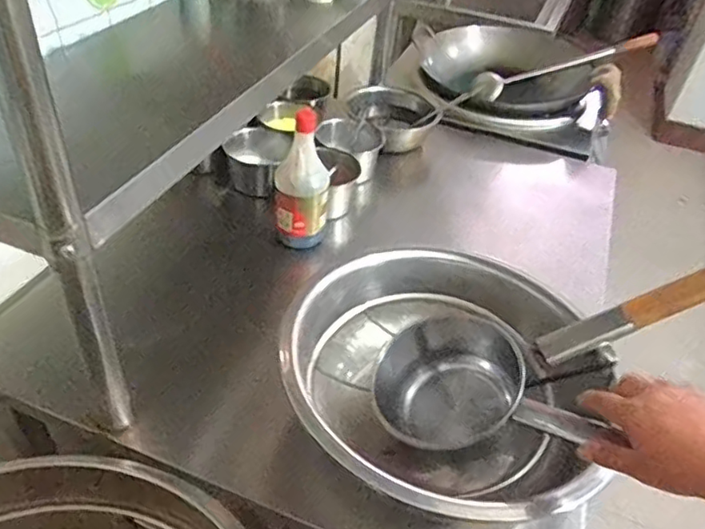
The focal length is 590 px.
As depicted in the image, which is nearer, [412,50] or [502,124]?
[502,124]

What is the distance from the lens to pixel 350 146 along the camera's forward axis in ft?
3.809

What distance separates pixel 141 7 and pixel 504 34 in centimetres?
91.5

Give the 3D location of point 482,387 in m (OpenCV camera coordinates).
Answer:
(0.149, 0.143, 0.683)

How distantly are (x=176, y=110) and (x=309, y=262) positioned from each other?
1.112ft

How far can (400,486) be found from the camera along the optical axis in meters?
0.529

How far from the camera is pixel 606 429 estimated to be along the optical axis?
0.536 m

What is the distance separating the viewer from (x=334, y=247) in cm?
103.1

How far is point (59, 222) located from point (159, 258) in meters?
0.600

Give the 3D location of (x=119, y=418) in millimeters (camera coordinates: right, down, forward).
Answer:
(-269, 177, 664)

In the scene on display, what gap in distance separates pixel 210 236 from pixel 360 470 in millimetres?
700

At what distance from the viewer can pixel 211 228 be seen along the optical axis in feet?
3.706

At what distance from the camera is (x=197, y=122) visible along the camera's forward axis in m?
1.059

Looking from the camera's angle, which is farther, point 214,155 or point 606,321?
point 214,155

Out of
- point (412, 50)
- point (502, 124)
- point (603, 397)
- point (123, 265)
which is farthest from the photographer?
point (412, 50)

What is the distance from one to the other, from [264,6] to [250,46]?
7.9 centimetres

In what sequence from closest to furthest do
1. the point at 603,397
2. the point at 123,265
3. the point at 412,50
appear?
the point at 603,397 < the point at 123,265 < the point at 412,50

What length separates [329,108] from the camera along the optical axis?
1.199m

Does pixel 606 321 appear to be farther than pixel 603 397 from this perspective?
Yes

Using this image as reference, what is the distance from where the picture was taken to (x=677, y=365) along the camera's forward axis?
1.901 meters

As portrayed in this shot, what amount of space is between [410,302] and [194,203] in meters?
0.534

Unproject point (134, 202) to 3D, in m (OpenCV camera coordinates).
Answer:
(-0.397, -0.113, 1.074)

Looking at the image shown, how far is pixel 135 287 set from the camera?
1.059 meters
